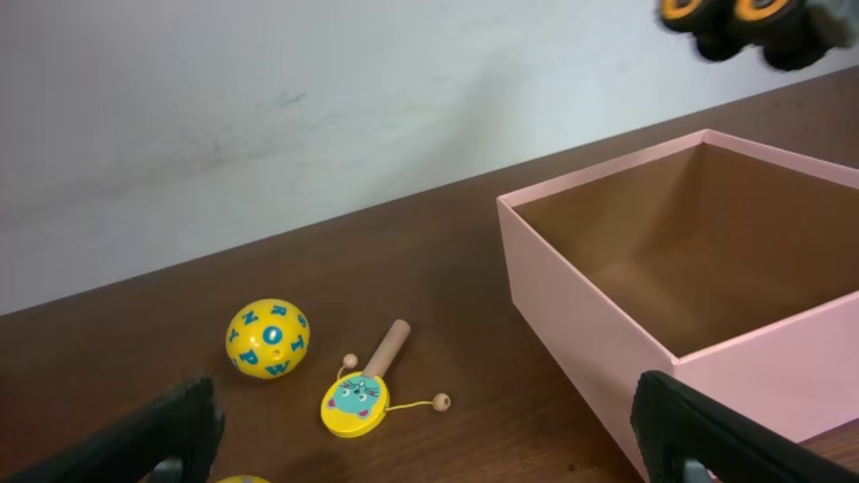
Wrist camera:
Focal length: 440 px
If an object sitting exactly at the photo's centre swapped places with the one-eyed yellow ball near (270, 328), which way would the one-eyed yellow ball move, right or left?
Right.
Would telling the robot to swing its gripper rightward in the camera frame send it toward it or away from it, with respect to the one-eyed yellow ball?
Away from it.
